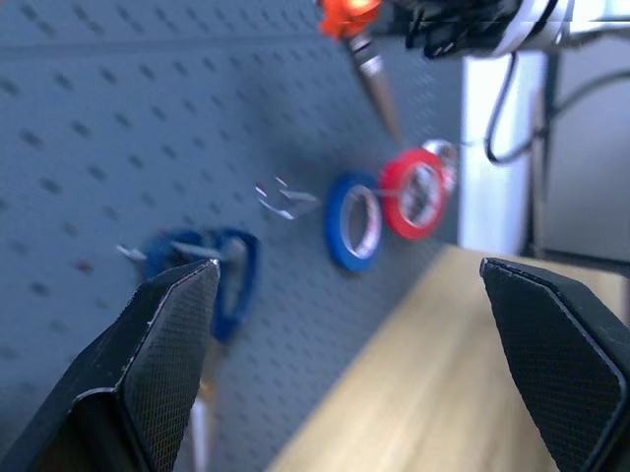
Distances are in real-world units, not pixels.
The estimated distance from pixel (147, 386) to pixel (161, 448) is 0.013 metres.
Pixel (451, 441) and pixel (366, 253) differ in depth, and the closer of them is pixel (451, 441).
For pixel (412, 448) versus pixel (161, 448), the deeper object is pixel (412, 448).
Taking depth into account, pixel (510, 307) and pixel (239, 55) are 0.281 metres apart.
The actual distance between pixel (451, 441) and pixel (366, 253) is close to 0.215 metres.
The camera depth at pixel (147, 386) is 0.064 metres.
Pixel (510, 307) appears at a camera distance of 0.091 metres.
